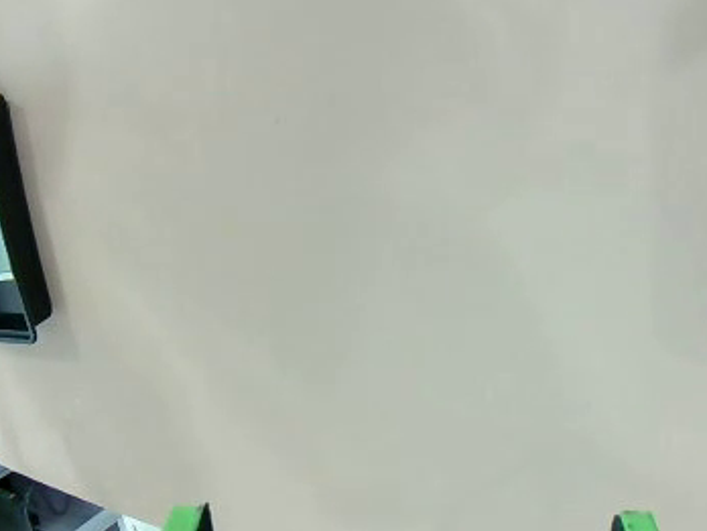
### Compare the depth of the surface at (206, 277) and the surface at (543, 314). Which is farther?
The surface at (206, 277)

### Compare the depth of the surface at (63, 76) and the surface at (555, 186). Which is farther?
The surface at (63, 76)

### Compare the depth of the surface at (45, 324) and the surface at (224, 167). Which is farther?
The surface at (45, 324)

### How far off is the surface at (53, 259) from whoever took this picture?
About 49.0 centimeters

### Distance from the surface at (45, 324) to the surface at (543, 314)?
About 37.5 centimeters

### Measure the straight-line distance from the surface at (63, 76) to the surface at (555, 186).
About 31.9 centimeters

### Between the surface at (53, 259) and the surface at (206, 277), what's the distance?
About 14.6 centimeters

